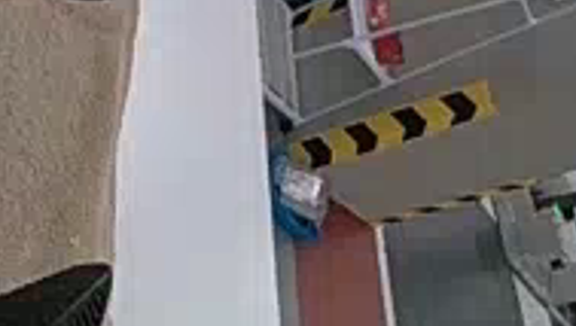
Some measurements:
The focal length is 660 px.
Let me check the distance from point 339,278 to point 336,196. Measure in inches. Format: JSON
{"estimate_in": 13.5}
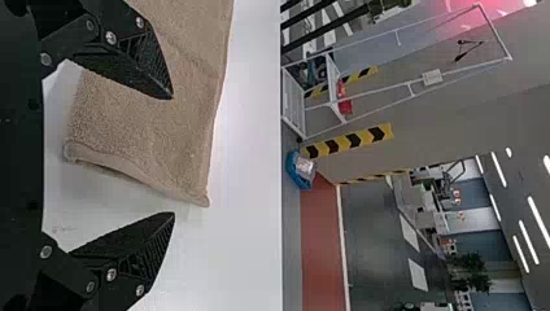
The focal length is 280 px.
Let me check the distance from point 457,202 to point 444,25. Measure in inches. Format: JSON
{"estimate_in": 436.4}
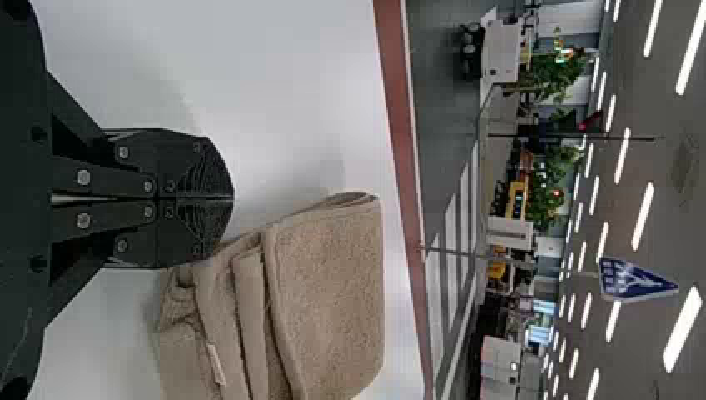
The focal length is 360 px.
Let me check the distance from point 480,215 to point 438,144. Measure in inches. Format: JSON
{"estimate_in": 141.9}
